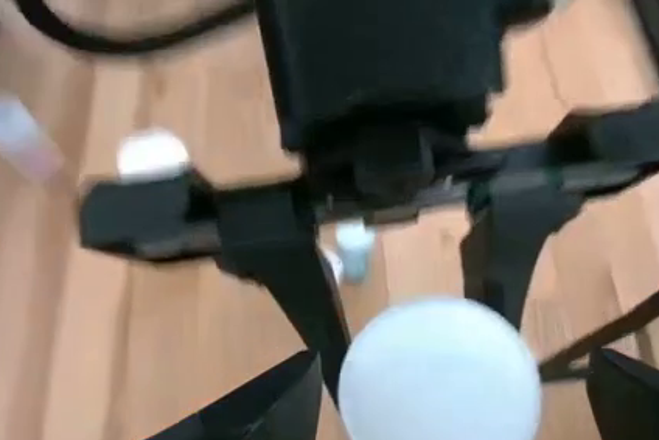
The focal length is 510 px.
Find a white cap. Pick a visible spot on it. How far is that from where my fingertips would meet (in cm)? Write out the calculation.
Where the fingertips would meet: pixel (453, 368), depth ≈ 10.9 cm
White cap: pixel (439, 394), depth ≈ 12.0 cm
Ahead = object depth − fingertip depth = 12.0 − 10.9 = 1.1 cm
Right of the fingertips ≈ -0.2 cm
Down from the fingertips ≈ 0.8 cm
Straight-line distance = √(ahead² + right² + down²) = √(1.1² + (-0.2)² + 0.8²) = 1.4 cm
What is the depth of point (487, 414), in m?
0.120
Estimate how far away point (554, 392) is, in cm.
37.4
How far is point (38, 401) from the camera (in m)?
0.328
